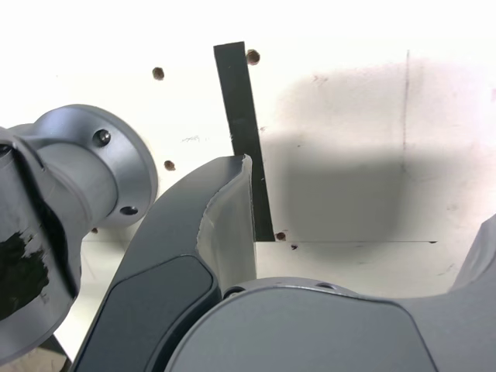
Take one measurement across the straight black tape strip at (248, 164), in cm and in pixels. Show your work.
Physical span ≈ 14.8 cm
Edge pixels: (228, 44), (261, 240)
Apparent span = √((261 − 228)² + (240 − 44)²) = 199 px
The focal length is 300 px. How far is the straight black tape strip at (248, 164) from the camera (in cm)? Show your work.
Depth = focal length × physical span ÷ apparent span = 300 × 14.8 ÷ 199 = 22.3 cm
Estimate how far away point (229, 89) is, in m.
0.20
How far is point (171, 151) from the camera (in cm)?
22.6
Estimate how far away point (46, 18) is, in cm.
19.7
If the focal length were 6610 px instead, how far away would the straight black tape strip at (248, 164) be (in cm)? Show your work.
Depth = focal length × physical span ÷ apparent span = 6610 × 14.8 ÷ 199 = 491.6 cm
